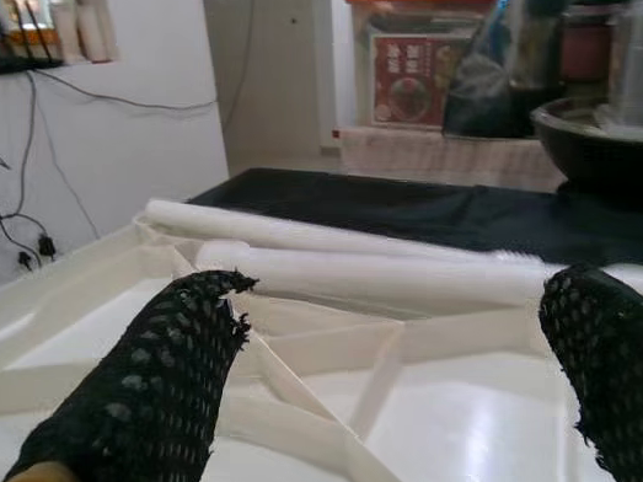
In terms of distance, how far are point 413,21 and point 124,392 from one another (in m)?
1.07

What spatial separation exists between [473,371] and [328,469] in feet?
0.34

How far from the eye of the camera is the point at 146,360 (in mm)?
69

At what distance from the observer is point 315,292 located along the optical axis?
370mm

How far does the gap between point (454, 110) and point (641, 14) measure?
463 millimetres

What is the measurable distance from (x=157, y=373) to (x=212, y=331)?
0.68 inches

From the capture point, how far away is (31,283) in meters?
0.43

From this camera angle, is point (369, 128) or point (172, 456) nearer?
point (172, 456)

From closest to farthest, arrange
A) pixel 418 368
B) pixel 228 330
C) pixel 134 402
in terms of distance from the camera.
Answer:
pixel 134 402, pixel 228 330, pixel 418 368

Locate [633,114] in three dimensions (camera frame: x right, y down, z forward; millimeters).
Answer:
(370, -149, 573)

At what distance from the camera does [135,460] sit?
6.1cm

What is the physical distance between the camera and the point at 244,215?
0.49 metres

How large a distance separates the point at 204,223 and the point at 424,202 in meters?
0.29

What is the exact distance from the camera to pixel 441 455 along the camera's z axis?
235 mm

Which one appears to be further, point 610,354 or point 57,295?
point 57,295

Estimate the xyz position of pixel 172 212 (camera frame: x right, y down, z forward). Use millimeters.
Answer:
(-152, -29, 522)

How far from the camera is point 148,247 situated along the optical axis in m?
0.50

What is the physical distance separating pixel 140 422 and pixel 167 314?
0.02 metres

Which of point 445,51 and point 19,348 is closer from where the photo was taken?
point 19,348

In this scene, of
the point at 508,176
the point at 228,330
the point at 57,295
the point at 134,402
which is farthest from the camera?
the point at 508,176

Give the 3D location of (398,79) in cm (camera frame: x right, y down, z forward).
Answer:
(16.5, -34.1, 105.6)

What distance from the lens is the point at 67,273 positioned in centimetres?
45.7

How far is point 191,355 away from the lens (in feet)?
0.25
